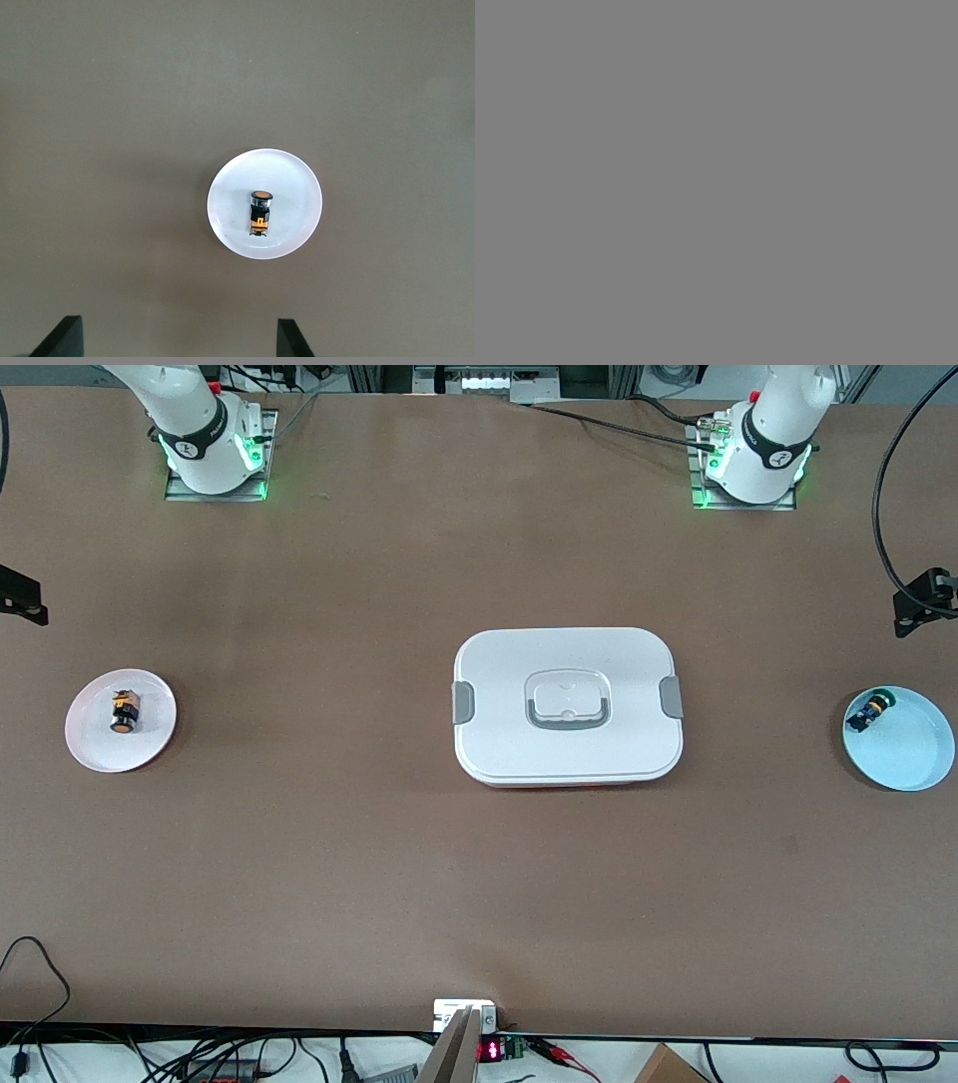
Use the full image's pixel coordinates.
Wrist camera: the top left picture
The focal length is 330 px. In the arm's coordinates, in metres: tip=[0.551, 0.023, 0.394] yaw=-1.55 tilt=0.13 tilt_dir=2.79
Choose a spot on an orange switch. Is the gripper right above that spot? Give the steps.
Orange switch: at (259, 211)
Where the gripper would land: (207, 185)
Gap right in the image ≈ 0.082 m
Gap up in the image ≈ -0.035 m
Image right, in the arm's axes = (cos(yaw), sin(yaw)) = (cos(-1.55), sin(-1.55)) = (0.021, -1.000)
Image up, in the arm's axes = (-sin(yaw), cos(yaw)) = (1.000, 0.021)
Move = gap right × image right + gap up × image up = 0.082 × (0.021, -1.000) + (-0.035) × (1.000, 0.021) = (-0.033, -0.083) m
New position = tip + move = (0.551, 0.023) + (-0.033, -0.083) = (0.518, -0.060) m
Length of the move = √((-0.033)² + (-0.083)²) = 0.089 m
Lined up (within 0.02 m)? 0.089 ≥ 0.02, so no
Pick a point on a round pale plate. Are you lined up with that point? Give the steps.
Round pale plate: at (299, 230)
Where the gripper would land: (207, 185)
Gap right in the image ≈ 0.155 m
Gap up in the image ≈ -0.074 m
Image right, in the arm's axes = (cos(yaw), sin(yaw)) = (cos(-1.55), sin(-1.55)) = (0.021, -1.000)
Image up, in the arm's axes = (-sin(yaw), cos(yaw)) = (1.000, 0.021)
Move = gap right × image right + gap up × image up = 0.155 × (0.021, -1.000) + (-0.074) × (1.000, 0.021) = (-0.071, -0.157) m
New position = tip + move = (0.551, 0.023) + (-0.071, -0.157) = (0.480, -0.134) m
Length of the move = √((-0.071)² + (-0.157)²) = 0.172 m
Lined up (within 0.02 m)? 0.172 ≥ 0.02, so no
